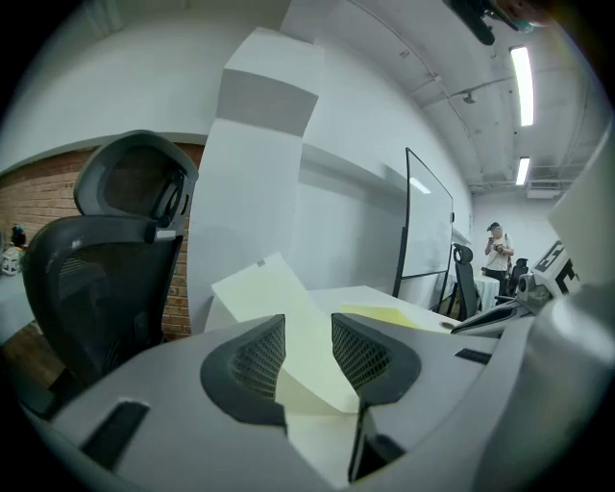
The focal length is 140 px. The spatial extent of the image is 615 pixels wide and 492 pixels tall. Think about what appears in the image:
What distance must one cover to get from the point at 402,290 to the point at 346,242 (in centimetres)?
94.1

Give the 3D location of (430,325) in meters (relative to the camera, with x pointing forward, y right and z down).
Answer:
(0.375, 0.428, 0.284)

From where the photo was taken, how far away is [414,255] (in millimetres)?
847

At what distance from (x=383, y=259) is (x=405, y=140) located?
1140 millimetres

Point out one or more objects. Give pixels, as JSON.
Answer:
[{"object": "folder", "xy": [274, 289]}]

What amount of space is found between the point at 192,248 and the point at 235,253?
0.542 feet

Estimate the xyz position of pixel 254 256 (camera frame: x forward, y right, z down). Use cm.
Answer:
(54.9, -21.3, 4.7)

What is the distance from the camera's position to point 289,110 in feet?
1.548

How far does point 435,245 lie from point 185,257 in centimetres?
176.7

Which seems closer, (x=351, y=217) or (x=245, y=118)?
(x=245, y=118)

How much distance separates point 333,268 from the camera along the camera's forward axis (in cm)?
93.4

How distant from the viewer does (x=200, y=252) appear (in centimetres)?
46.3

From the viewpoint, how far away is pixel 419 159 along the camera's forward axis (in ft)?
2.746

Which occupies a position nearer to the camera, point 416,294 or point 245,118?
point 245,118

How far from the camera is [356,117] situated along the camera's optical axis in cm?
75.5

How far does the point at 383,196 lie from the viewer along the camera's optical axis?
1088 millimetres

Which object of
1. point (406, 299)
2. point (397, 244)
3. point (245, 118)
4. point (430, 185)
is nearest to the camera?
point (245, 118)

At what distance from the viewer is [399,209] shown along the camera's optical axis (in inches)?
47.00
